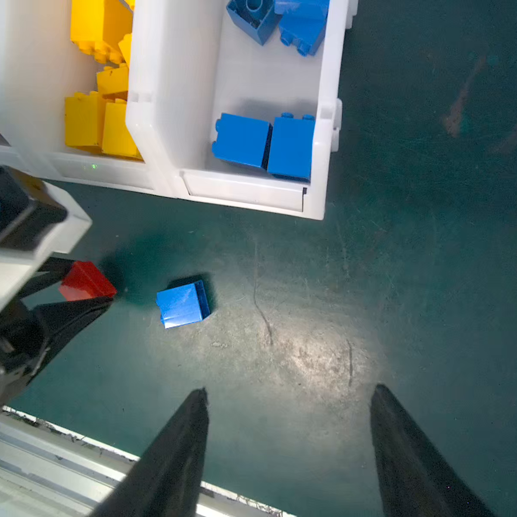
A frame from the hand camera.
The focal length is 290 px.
how far left-right is the blue plastic brick seen at x=182, y=302 relative to the hand
(in cm) Digits only. Use signs: + is right.
Answer:
-8.5
Estimate the left/right move needed to align the gripper with the red plastic brick seen at x=84, y=284. (in cm) Digits only. Count right as positive.
Answer:
-17.2
How far ahead along the tool axis is the red plastic brick seen at x=84, y=284 from the TCP? (in cm) Digits only.
Answer:
15.3
The blue plastic brick seen at x=182, y=302: how far in front of the fingers, along the direction the hand points? (in cm) Digits only.
Answer:
14.5
